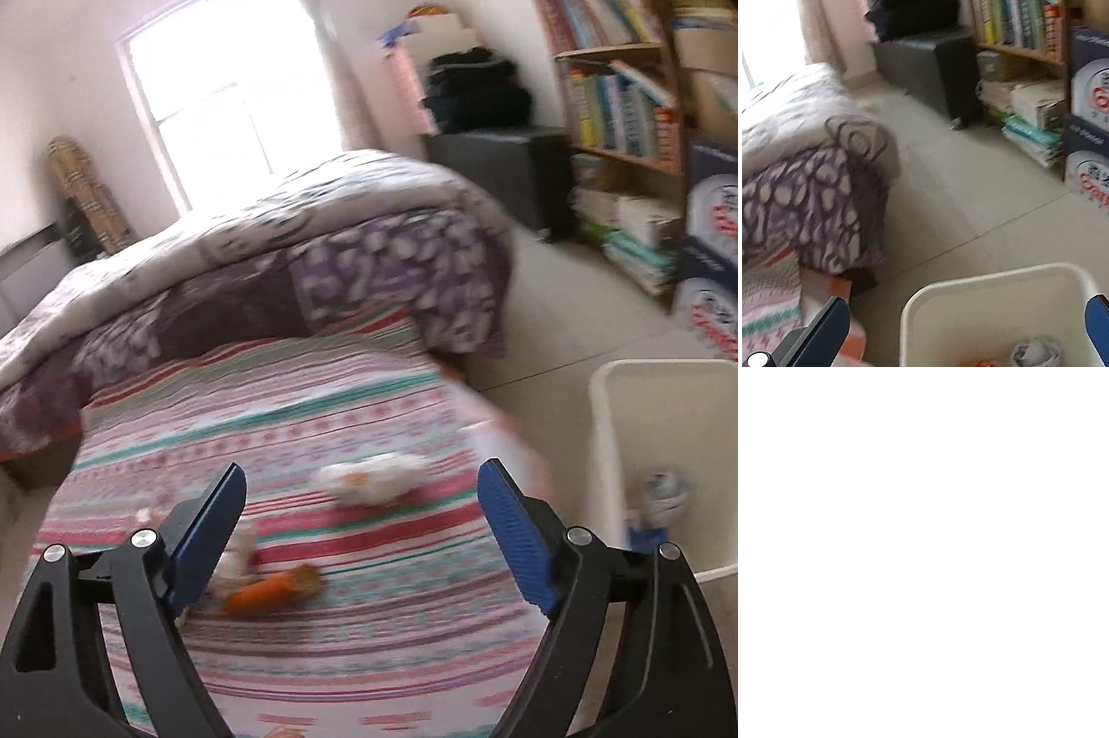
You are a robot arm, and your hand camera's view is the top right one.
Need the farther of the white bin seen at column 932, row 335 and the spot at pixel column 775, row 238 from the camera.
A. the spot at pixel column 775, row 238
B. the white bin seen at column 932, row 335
A
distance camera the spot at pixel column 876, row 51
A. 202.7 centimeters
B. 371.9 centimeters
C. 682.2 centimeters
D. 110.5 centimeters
A
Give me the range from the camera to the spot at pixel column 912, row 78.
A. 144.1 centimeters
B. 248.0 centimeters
A
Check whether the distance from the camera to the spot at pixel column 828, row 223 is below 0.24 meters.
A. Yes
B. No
B
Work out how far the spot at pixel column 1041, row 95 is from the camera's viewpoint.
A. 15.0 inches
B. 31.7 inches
B
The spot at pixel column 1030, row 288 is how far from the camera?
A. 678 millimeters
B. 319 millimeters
B
